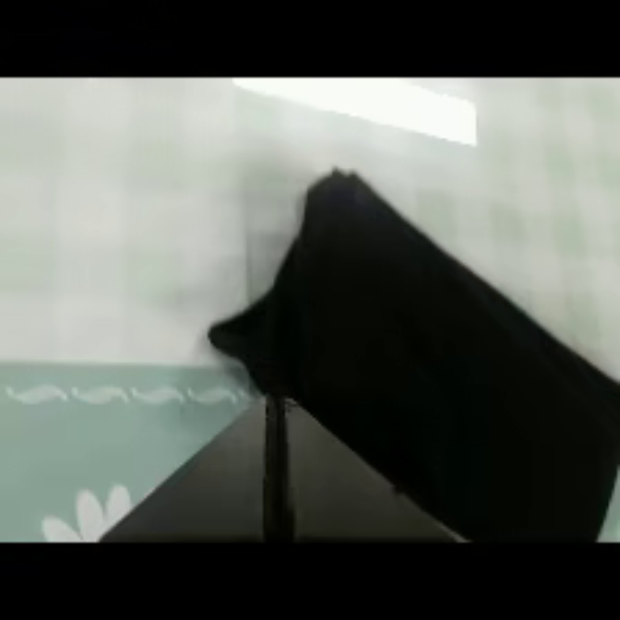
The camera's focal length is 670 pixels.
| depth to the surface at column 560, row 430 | 21 in. |
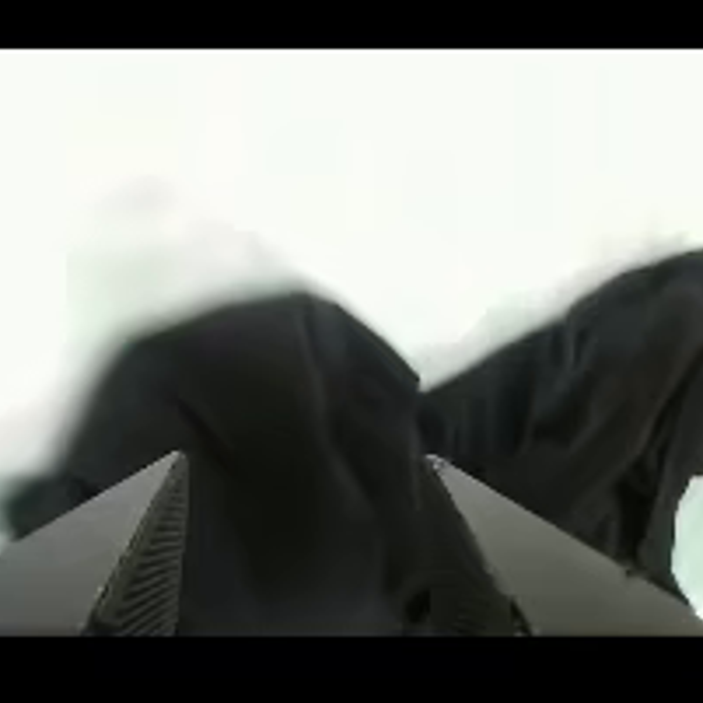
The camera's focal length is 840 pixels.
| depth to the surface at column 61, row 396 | 11 in. |
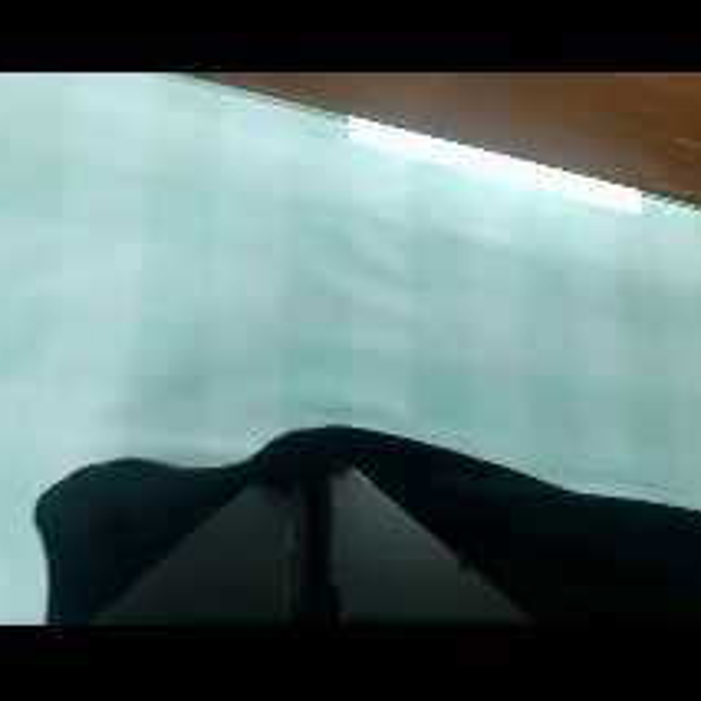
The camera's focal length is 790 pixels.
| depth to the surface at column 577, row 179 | 21 in. |
